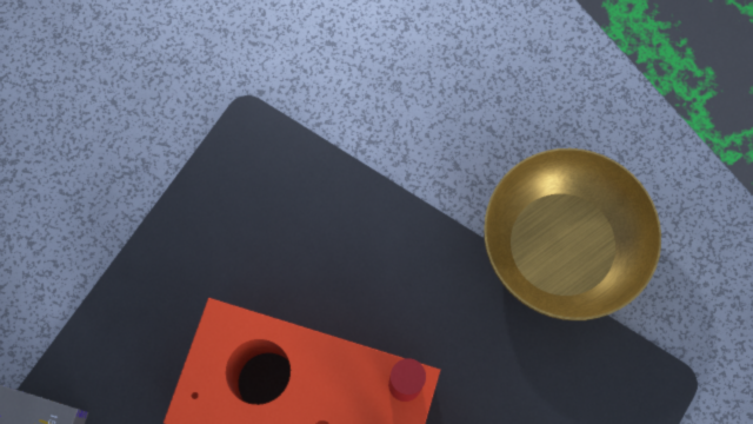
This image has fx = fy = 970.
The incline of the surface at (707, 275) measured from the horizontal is 0°.
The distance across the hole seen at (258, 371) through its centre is 4.1 cm.
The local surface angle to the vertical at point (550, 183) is 47°.
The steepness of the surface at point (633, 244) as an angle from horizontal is 47°.
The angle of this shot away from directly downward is 16°.
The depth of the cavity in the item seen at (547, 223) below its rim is 3.4 cm.
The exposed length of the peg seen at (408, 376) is 4.8 cm.
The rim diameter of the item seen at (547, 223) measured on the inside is 11.8 cm.
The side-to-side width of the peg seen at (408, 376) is 2.1 cm.
